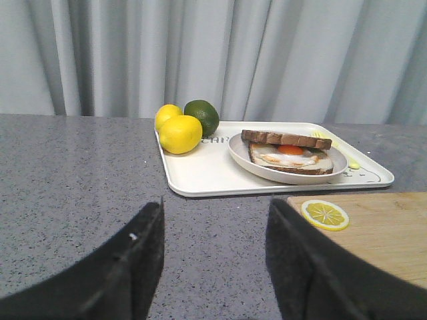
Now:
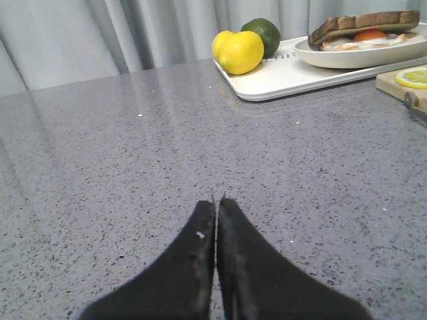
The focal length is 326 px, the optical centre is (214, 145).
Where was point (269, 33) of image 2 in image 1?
[209, 118]
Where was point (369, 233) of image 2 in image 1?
out of view
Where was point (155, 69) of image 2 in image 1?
[94, 118]
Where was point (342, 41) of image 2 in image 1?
[268, 150]
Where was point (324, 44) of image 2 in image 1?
[253, 147]
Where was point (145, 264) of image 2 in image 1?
out of view
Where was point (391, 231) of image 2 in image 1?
out of view
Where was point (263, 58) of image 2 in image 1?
[201, 137]
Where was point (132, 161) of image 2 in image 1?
[49, 252]
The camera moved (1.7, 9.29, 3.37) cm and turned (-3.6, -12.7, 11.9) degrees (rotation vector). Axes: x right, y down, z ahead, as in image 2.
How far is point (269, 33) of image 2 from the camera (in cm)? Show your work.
Match in image 1: (209, 118)
Lens distortion: small
Without the rotation = (209, 118) rotated by (3.6, 12.7, -11.9) degrees = (274, 91)
Parallax in y = 91 - 33 = 58 px
Pixels from centre = 91 - 145 = -54 px
Depth = (focal length · move down - pixels from centre · move ahead) / parallax = (326 · 9.29 - (-54) · 3.37) / 58 = (3028.54 - (-181.98)) / 58 = 3210.52 / 58 = 55.4 cm
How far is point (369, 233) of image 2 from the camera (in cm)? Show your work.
Match in image 1: out of view, so can't triangulate
Estimated depth ≈ 19.2 cm
